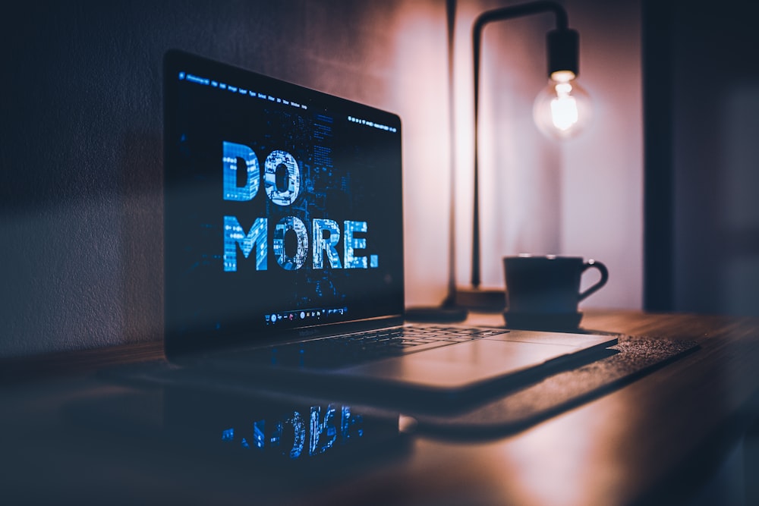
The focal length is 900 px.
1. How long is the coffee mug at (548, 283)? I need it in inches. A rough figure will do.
That's around 4 inches.
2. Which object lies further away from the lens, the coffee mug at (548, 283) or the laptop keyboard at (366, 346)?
The more distant is the coffee mug.
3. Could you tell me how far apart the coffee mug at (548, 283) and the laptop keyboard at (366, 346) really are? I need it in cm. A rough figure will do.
Estimated: 34 centimeters.
